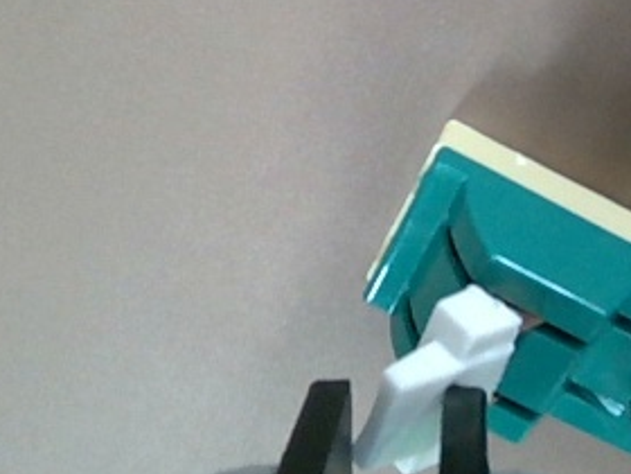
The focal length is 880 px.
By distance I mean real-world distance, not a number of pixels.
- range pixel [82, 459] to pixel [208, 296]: 86 millimetres.
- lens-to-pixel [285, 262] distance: 245 millimetres.
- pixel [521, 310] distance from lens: 178 millimetres.
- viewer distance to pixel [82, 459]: 309 millimetres.
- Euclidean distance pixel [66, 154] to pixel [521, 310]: 137 millimetres.
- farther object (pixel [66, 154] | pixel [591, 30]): Pixel [66, 154].
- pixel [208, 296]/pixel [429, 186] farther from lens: Pixel [208, 296].
